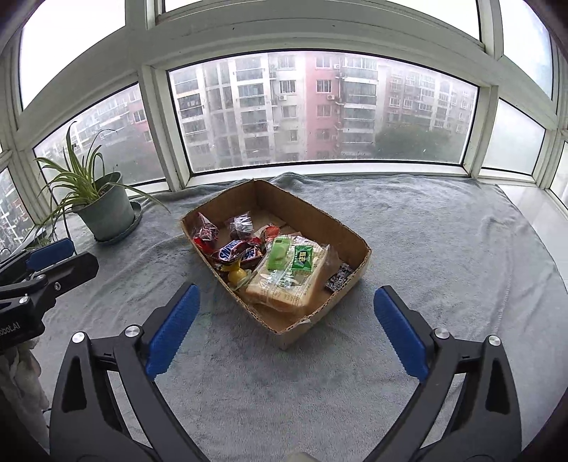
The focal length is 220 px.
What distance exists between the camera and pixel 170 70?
335mm

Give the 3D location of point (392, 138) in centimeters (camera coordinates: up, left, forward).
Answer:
(22.3, -27.7, 48.6)

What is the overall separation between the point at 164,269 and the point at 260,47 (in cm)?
44.9

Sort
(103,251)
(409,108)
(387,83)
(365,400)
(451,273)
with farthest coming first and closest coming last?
(409,108) → (387,83) → (103,251) → (451,273) → (365,400)

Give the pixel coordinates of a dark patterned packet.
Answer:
(341,279)

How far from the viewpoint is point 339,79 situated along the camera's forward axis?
0.394 meters

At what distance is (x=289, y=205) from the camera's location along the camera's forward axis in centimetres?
36.9

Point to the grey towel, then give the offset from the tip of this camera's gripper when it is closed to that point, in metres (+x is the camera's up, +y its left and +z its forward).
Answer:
[444,256], offset (-0.019, -0.278, 0.179)

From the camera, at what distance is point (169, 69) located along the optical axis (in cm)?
33.2

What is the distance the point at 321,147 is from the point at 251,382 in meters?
0.492

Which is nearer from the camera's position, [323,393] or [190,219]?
[323,393]

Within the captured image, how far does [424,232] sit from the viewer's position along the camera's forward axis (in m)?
0.356

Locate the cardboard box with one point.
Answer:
(350, 227)

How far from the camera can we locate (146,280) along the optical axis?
0.310 meters

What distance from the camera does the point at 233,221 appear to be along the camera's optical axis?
355 mm

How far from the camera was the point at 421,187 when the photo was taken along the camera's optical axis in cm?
47.1

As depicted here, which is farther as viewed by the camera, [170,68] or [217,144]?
[217,144]

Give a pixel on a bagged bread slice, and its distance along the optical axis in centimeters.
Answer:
(284, 284), 25.2 centimeters

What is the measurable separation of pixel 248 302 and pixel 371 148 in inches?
18.33

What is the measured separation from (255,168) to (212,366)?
1.442 feet

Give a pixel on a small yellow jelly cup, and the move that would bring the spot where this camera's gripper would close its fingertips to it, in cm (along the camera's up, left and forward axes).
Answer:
[236,275], offset (-3.1, 6.6, 15.2)

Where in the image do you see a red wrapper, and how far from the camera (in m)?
(205,233), 0.319 m

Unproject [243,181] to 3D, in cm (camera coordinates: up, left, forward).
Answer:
(10.1, 9.7, 49.5)
